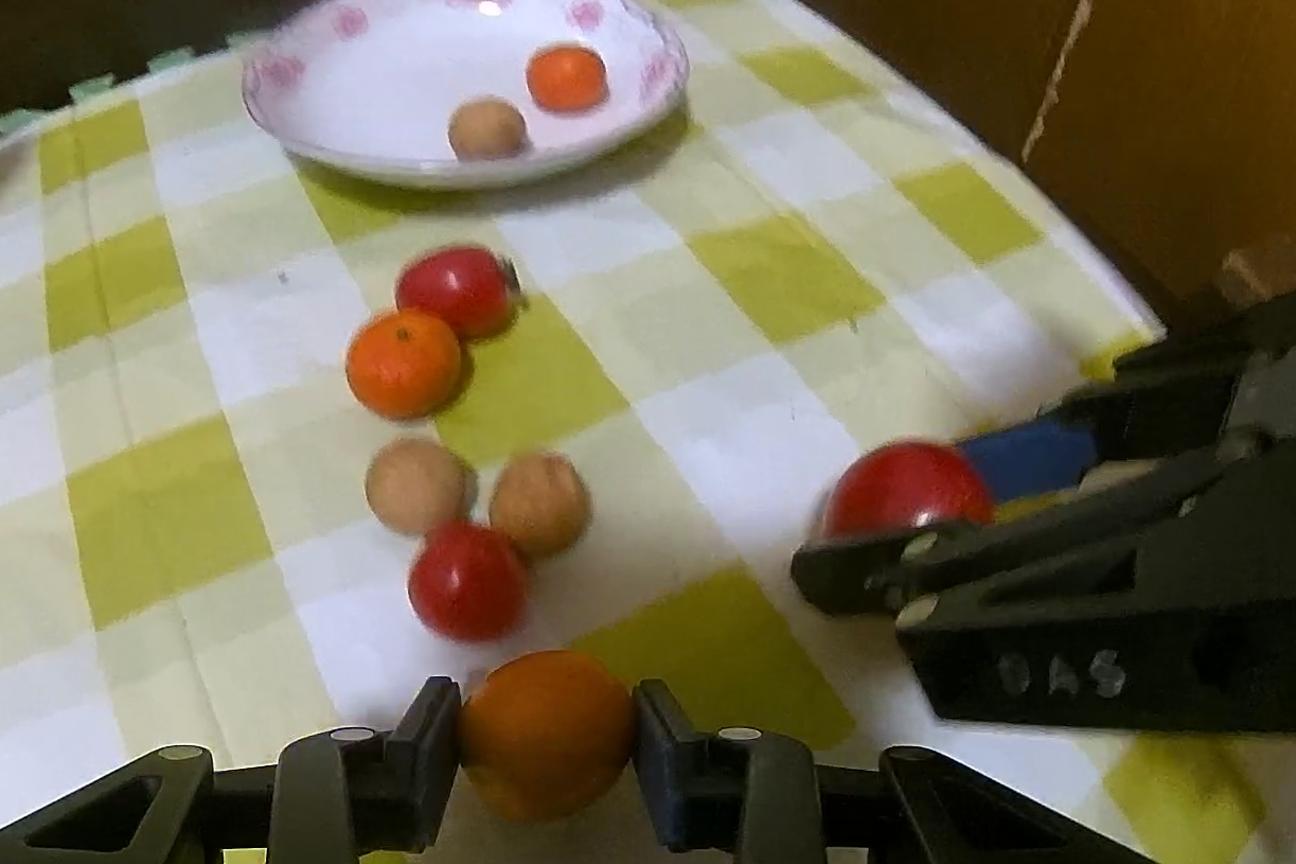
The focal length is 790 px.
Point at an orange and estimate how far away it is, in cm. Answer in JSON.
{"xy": [550, 726], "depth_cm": 13.4}
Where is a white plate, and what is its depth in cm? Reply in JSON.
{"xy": [361, 81], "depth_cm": 30.9}
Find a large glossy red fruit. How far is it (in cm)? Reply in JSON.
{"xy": [903, 482], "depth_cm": 16.5}
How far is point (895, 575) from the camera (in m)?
0.146
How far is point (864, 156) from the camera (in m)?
0.307
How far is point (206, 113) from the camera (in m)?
0.311
